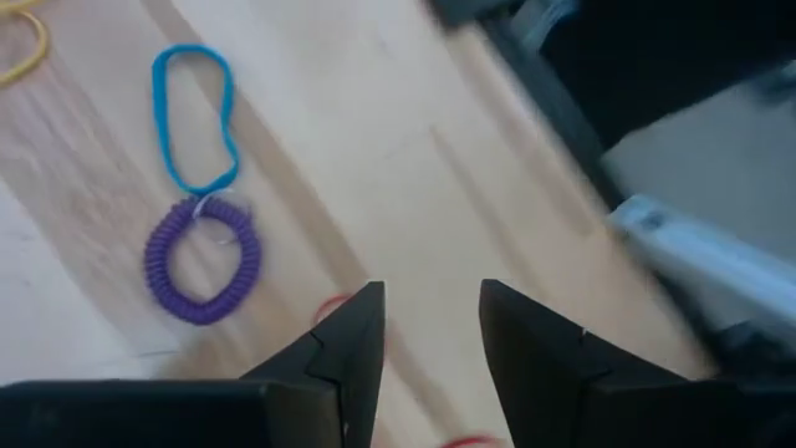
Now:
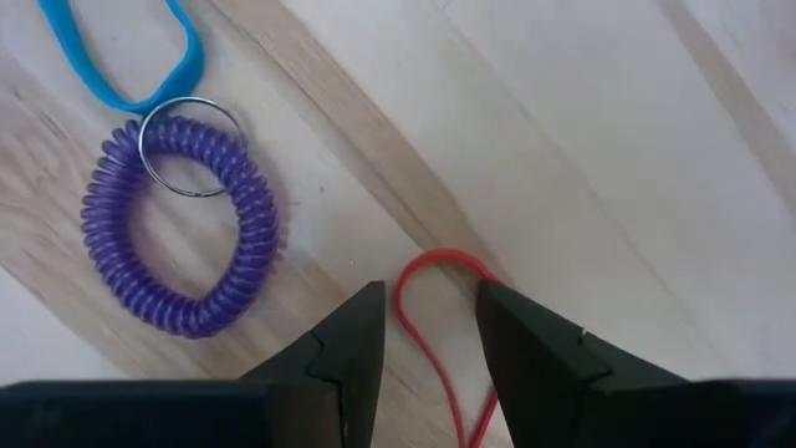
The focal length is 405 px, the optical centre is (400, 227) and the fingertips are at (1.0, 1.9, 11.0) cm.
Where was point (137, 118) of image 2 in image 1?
[195, 197]
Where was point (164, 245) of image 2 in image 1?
[186, 270]
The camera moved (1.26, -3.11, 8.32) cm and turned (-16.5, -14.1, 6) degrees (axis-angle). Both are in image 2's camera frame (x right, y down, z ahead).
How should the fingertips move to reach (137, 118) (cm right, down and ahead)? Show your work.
Match in image 1: (195, 197)
Lens distortion: small
Without the rotation = (195, 197) rotated by (16.5, 14.1, -6) degrees = (293, 98)
Parallax in x = 293 - 137 = 156 px
Pixels from centre = 293 - 400 = -107 px
Depth = (focal length * move right - pixels from centre * move ahead) / parallax = (405 * 1.26 - (-107) * 8.32) / 156 = (510.3 - (-890.24)) / 156 = 1400.54 / 156 = 9.0 cm
Right of the camera = (x - centre x) * depth / focal length = (137 - 400) * 9.0 / 405 = -5.8 cm
Down from the camera = (y - centre y) * depth / focal length = (118 - 227) * 9.0 / 405 = -2.4 cm
From the fingertips = (right, down, depth) - fingertips = (-5.8, -2.4, 9.0) - (1.0, 1.9, 11.0) = (-6.8, -4.3, -2.0) cm
Between the fingers? no
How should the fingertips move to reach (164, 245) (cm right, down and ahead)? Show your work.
Match in image 1: (186, 270)
Lens distortion: small
Without the rotation = (186, 270) rotated by (16.5, 14.1, -6) degrees = (300, 169)
Parallax in x = 300 - 164 = 136 px
Pixels from centre = 300 - 400 = -100 px
Depth = (focal length * move right - pixels from centre * move ahead) / parallax = (405 * 1.26 - (-100) * 8.32) / 136 = (510.3 - (-832)) / 136 = 1342.3 / 136 = 9.9 cm
Right of the camera = (x - centre x) * depth / focal length = (164 - 400) * 9.9 / 405 = -5.8 cm
Down from the camera = (y - centre y) * depth / focal length = (245 - 227) * 9.9 / 405 = 0.4 cm
From the fingertips = (right, down, depth) - fingertips = (-5.8, 0.4, 9.9) - (1.0, 1.9, 11.0) = (-6.8, -1.5, -1.1) cm
Between the fingers? no
